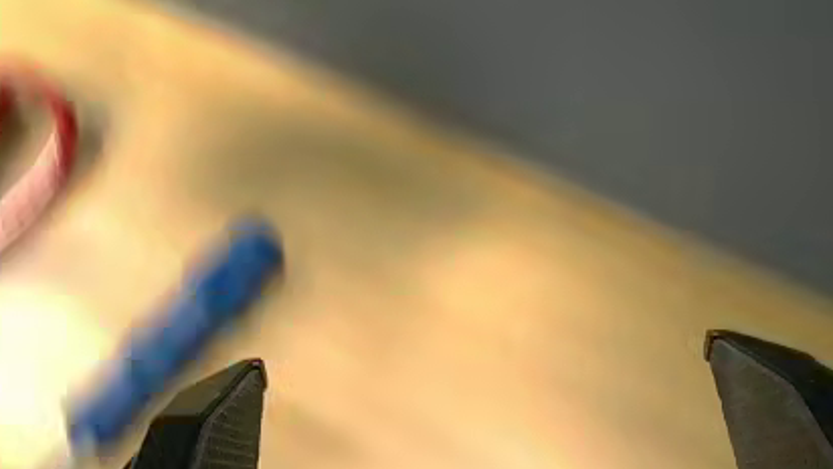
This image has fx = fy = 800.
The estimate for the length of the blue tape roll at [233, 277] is 9.6 centimeters.
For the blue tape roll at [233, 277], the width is 2.0 centimeters.
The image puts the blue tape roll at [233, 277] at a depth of 27.2 centimeters.
